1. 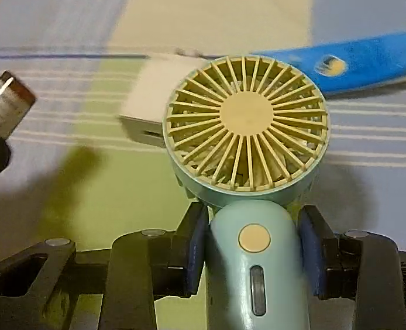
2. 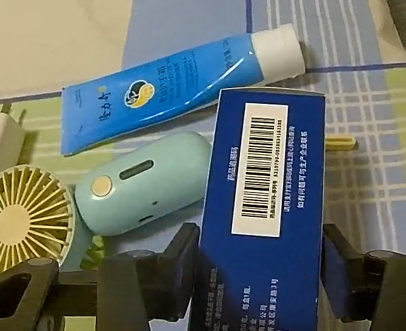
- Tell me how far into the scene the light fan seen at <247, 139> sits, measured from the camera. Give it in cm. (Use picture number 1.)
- 14.0 cm
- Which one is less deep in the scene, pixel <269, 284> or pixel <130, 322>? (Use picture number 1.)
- pixel <130, 322>
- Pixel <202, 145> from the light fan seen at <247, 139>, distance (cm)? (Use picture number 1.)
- 1.5 cm
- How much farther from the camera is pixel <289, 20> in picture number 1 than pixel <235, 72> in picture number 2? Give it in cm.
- 7.1 cm
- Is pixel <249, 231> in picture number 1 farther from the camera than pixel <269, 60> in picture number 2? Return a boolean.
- false
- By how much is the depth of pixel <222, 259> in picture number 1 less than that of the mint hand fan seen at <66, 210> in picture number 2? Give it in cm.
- 7.4 cm
